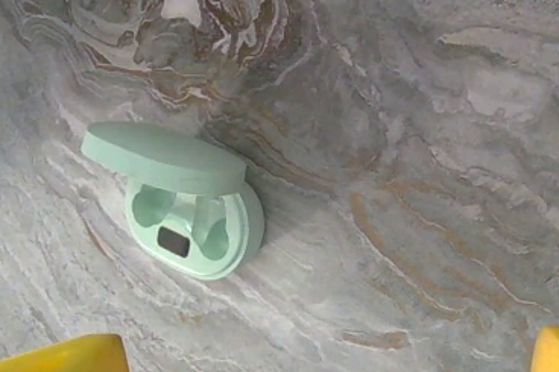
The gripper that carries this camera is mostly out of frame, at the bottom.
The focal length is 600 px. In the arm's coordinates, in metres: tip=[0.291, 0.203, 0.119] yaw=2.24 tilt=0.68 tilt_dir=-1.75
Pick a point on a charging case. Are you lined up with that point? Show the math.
Charging case: at (193, 216)
Where the gripper would land if it went straight down: (486, 260)
Offset right in the picture ≈ -0.101 m
Offset up in the picture ≈ 0.012 m
Picture right, in the arm's axes = (cos(yaw), sin(yaw)) = (cos(2.24), sin(2.24)) = (-0.620, 0.784)
Picture up, in the arm's axes = (-sin(yaw), cos(yaw)) = (-0.784, -0.620)
Move = offset right × picture right + offset up × picture up = -0.101 × (-0.620, 0.784) + 0.012 × (-0.784, -0.620) = (0.053, -0.087) m
New position = tip + move = (0.291, 0.203) + (0.053, -0.087) = (0.344, 0.116) m
Length of the move = √(0.053² + (-0.087)²) = 0.102 m
Lined up (within 0.02 m)? 0.102 ≥ 0.02, so no
